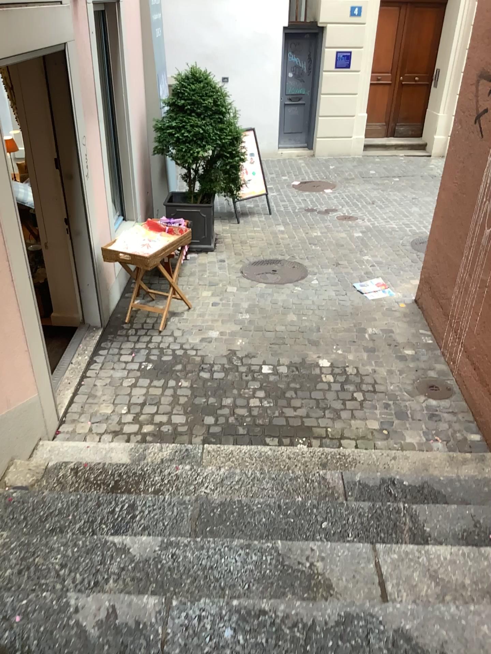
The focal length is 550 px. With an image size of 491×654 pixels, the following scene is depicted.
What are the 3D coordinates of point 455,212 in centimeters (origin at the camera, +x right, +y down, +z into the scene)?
(162, -83, 420)

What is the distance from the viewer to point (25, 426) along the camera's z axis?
2965 mm

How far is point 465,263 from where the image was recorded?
12.4 feet

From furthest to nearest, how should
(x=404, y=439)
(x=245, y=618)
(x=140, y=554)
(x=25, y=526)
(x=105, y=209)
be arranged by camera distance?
(x=105, y=209) > (x=404, y=439) > (x=25, y=526) > (x=140, y=554) > (x=245, y=618)

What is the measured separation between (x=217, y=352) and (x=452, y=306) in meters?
1.87

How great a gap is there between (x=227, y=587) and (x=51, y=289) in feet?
11.1

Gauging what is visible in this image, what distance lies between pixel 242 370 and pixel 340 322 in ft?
3.61

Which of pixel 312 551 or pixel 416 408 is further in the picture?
pixel 416 408

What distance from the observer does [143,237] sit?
4516 mm

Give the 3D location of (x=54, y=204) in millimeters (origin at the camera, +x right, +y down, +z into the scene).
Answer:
(-1494, -906, 4270)

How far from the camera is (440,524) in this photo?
7.68 ft

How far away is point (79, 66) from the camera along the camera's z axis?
12.4 feet

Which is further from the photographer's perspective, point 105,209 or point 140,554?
point 105,209

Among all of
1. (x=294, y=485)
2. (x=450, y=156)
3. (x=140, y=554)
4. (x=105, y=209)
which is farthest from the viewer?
(x=105, y=209)

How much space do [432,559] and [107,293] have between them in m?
3.31

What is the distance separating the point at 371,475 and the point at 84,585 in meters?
1.63

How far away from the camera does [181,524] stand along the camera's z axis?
2.28 metres

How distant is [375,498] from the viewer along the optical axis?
261cm

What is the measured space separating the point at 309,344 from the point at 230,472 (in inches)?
70.4

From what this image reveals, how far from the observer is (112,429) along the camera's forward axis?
135 inches

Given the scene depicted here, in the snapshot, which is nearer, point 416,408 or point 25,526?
point 25,526

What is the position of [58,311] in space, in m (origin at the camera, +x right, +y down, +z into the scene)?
(-1.57, -0.07, 4.62)

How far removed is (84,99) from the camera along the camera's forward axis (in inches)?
156
